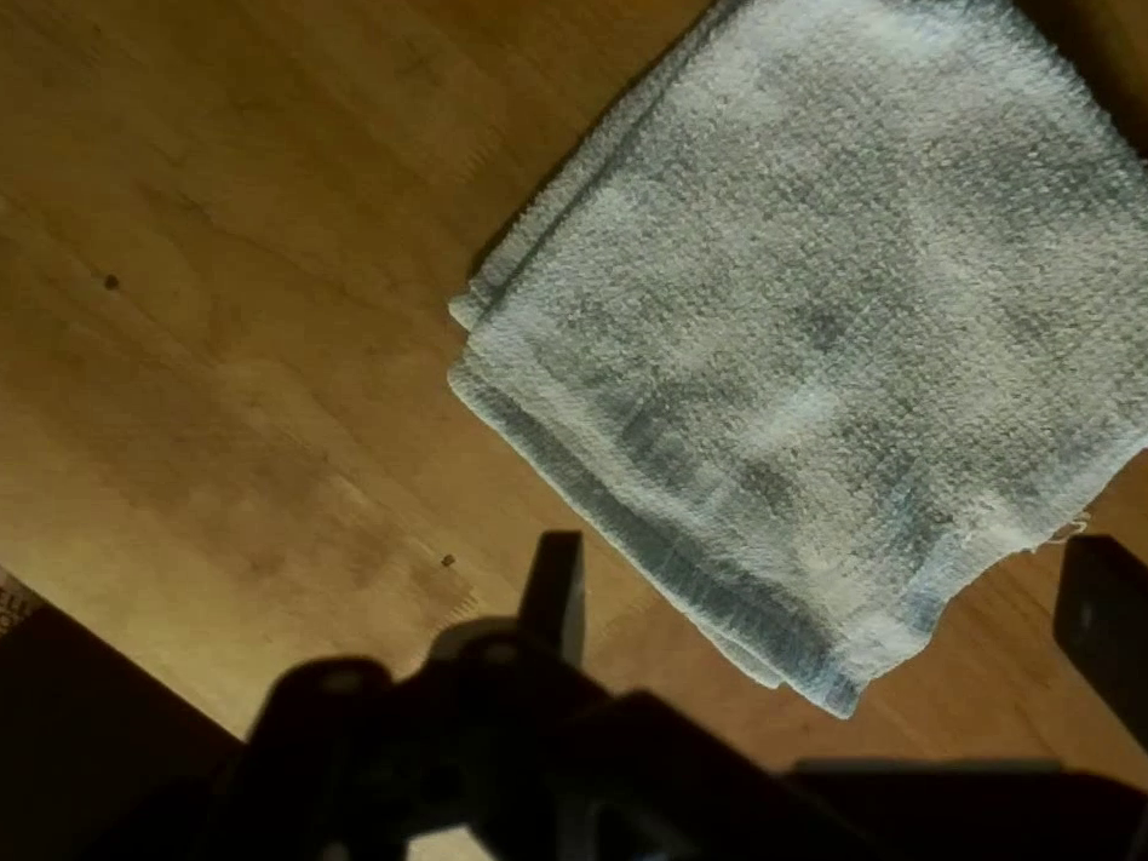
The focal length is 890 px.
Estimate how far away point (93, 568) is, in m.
0.388
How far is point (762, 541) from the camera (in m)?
0.325
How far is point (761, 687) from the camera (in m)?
0.368
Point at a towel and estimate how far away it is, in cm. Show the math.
Pixel: (849, 310)
Edge pixels: (624, 555), (1087, 92)
Apparent size = sqrt((1087 - 624)**2 + (555 - 92)**2) = 655 px
True size ~ 20.8 cm
Depth = focal length * true size / apparent size = 890 * 20.8 / 655 = 28.3 cm
